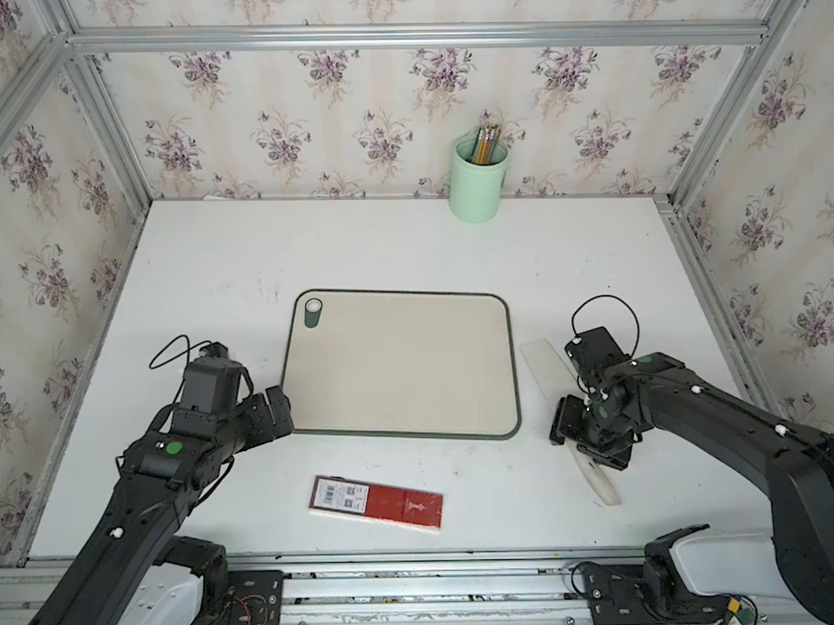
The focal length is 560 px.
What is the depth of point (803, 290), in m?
0.933
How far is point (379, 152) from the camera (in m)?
1.187
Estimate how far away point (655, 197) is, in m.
1.270
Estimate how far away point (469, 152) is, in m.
1.158
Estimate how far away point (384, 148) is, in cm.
118.5
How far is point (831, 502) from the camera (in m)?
0.432
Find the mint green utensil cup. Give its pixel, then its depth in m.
(476, 188), 1.140 m
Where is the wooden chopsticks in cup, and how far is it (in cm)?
(486, 137), 110.6 cm
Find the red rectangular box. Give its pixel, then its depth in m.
(403, 505), 0.812 m
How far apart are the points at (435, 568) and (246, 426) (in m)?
0.336
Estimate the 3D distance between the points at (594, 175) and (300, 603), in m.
0.987
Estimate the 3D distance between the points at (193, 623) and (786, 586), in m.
0.585
